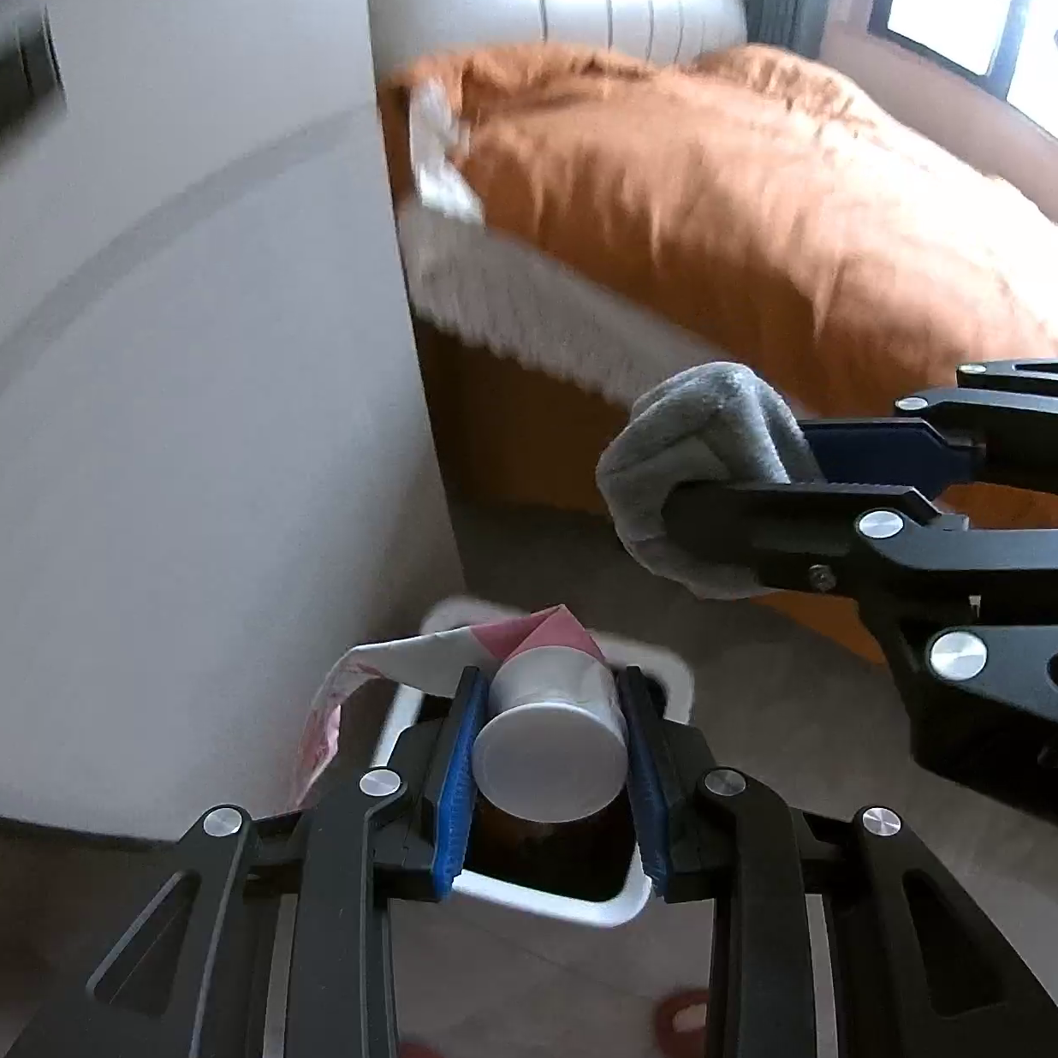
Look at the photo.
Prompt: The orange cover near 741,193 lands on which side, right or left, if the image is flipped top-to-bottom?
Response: right

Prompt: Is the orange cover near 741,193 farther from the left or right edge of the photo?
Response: left

